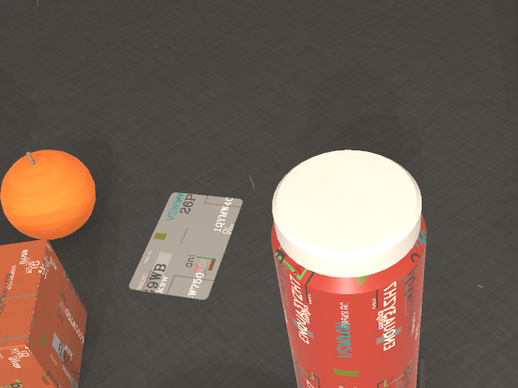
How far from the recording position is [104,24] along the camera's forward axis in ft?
2.200

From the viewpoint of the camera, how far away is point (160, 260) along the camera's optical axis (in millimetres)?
451

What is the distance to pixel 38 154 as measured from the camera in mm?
456

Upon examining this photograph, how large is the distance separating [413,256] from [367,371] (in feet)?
0.214

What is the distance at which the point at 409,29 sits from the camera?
0.598m

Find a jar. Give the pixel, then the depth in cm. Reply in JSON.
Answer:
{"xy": [350, 270], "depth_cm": 25.1}

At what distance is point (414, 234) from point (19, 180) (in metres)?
0.283

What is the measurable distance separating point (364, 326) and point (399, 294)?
0.064 feet

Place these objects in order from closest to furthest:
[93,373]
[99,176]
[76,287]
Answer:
[93,373] < [76,287] < [99,176]

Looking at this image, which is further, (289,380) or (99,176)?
(99,176)

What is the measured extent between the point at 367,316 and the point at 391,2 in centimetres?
43.4

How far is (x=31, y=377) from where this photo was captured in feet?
1.150

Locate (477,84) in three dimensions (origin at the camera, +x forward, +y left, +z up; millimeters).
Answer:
(535, -171, 85)

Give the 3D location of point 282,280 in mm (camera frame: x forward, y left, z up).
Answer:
(280, -10, -35)

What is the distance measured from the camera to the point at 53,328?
368 mm

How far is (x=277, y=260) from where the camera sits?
0.903ft

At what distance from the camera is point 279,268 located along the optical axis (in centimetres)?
27.6

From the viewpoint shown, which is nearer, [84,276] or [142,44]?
[84,276]
